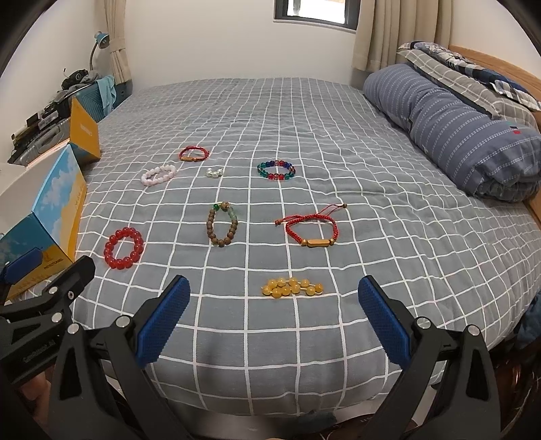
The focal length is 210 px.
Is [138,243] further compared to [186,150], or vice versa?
[186,150]

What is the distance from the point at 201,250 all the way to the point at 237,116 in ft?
1.885

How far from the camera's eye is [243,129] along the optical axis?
563mm

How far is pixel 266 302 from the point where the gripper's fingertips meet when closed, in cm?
8.8

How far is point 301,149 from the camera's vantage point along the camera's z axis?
0.462 meters

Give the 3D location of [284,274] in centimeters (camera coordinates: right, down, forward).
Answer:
(1.0, 6.1, 23.2)

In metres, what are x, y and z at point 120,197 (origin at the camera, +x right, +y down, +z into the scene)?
(-0.293, -0.044, 0.310)

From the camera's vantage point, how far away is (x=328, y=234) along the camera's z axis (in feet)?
0.910

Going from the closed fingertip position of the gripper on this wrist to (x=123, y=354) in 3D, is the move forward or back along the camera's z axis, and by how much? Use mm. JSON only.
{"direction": "back", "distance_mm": 85}

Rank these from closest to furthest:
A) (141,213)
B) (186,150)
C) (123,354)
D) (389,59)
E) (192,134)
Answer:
(123,354) < (141,213) < (186,150) < (192,134) < (389,59)

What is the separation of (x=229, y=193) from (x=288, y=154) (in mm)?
182

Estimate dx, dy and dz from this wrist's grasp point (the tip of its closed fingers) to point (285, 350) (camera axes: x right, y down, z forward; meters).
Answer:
(0.008, 0.086, 0.040)

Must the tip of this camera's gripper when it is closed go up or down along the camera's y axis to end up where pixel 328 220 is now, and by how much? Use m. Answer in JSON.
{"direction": "up", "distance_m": 0.037}

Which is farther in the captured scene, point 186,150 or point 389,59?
point 389,59

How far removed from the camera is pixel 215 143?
47.7cm

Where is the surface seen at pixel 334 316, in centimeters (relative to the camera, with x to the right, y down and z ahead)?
(6.1, 10.0, 19.4)

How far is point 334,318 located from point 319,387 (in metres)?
0.075

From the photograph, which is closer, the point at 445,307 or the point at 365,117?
the point at 445,307

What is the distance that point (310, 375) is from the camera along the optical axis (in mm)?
154

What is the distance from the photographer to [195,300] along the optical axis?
197 mm

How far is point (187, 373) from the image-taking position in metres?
0.143

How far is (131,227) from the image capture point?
270 mm

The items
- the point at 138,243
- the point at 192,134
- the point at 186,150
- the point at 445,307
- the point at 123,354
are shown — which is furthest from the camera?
the point at 192,134

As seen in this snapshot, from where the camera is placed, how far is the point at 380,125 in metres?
0.710

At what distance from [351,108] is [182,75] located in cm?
102.8

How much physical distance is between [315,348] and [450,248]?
0.286m

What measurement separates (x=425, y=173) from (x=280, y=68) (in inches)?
40.58
